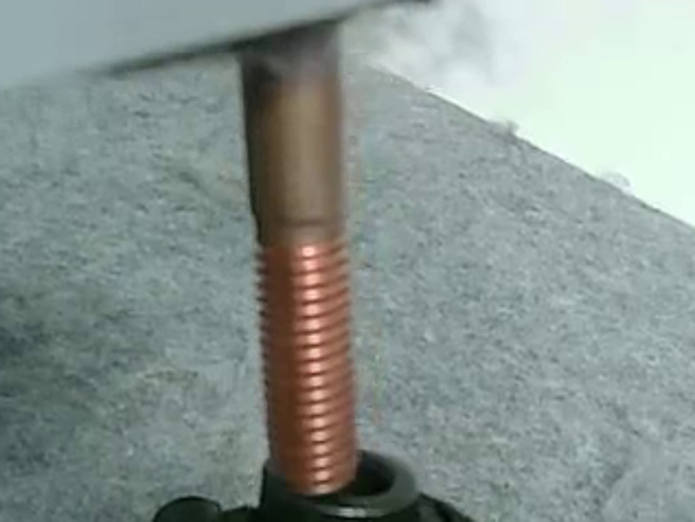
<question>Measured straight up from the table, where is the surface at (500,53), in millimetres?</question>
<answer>34</answer>
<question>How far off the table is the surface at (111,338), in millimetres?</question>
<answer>0</answer>
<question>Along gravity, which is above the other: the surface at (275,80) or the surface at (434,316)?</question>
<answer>surface at (275,80)</answer>
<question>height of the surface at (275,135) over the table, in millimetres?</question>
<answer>155</answer>
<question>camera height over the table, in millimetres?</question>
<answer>202</answer>
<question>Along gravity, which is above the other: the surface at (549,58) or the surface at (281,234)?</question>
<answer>surface at (281,234)</answer>
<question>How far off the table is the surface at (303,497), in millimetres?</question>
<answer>119</answer>
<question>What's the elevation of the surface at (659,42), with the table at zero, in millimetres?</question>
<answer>69</answer>
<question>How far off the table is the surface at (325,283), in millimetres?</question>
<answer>140</answer>
